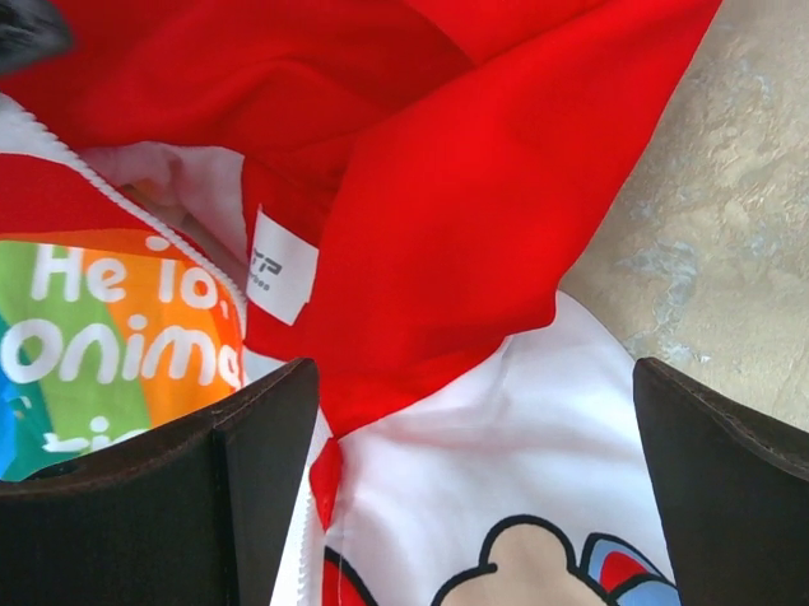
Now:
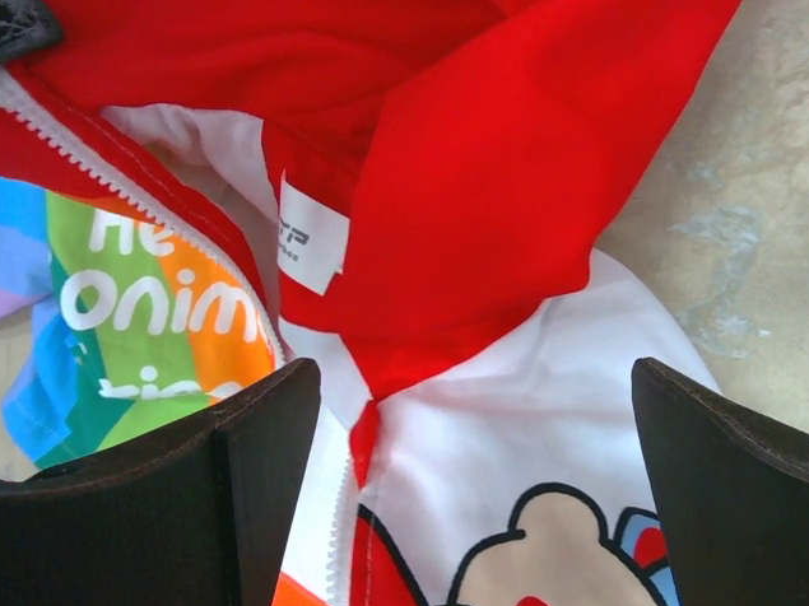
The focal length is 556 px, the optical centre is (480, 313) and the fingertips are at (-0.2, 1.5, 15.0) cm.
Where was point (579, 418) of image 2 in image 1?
[543, 449]
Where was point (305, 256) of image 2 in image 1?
[276, 286]
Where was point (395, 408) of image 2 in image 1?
[357, 445]
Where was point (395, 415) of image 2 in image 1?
[358, 453]
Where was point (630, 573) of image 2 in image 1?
[597, 598]
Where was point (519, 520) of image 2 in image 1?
[490, 553]
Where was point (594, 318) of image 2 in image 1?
[551, 351]
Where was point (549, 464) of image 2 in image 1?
[517, 496]
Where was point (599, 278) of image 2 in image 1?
[560, 311]
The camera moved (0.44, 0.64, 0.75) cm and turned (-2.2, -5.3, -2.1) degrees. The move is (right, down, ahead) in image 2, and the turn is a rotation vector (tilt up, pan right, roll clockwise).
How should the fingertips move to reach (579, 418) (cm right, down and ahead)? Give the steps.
Match in image 1: (543, 449)
Lens distortion: small
Without the rotation = (543, 449) rotated by (2.2, 5.3, 2.1) degrees = (590, 432)
Shift in y = 432 - 418 = 14 px
Pixels from centre = 432 - 313 = 119 px
Depth = (focal length * move down - pixels from centre * move ahead) / shift = (556 * 0.64 - 119 * 0.75) / 14 = (355.84 - 89.25) / 14 = 266.59 / 14 = 19.0 cm
Right of the camera = (x - centre x) * depth / focal length = (579 - 480) * 19.0 / 556 = 3.4 cm
Down from the camera = (y - centre y) * depth / focal length = (418 - 313) * 19.0 / 556 = 3.6 cm
Offset = (right, down, depth) - fingertips = (3.4, 3.6, 19.0) - (-0.2, 1.5, 15.0) = (3.6, 2.1, 4.0) cm
Between the fingers? no
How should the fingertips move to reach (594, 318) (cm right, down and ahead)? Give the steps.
Match in image 1: (551, 351)
Lens distortion: small
Without the rotation = (551, 351) rotated by (2.2, 5.3, 2.1) degrees = (603, 334)
Shift in y = 334 - 318 = 16 px
Pixels from centre = 334 - 313 = 21 px
Depth = (focal length * move down - pixels from centre * move ahead) / shift = (556 * 0.64 - 21 * 0.75) / 16 = (355.84 - 15.75) / 16 = 340.09 / 16 = 21.3 cm
Right of the camera = (x - centre x) * depth / focal length = (594 - 480) * 21.3 / 556 = 4.4 cm
Down from the camera = (y - centre y) * depth / focal length = (318 - 313) * 21.3 / 556 = 0.2 cm
Offset = (right, down, depth) - fingertips = (4.4, 0.2, 21.3) - (-0.2, 1.5, 15.0) = (4.6, -1.3, 6.3) cm
Between the fingers? no
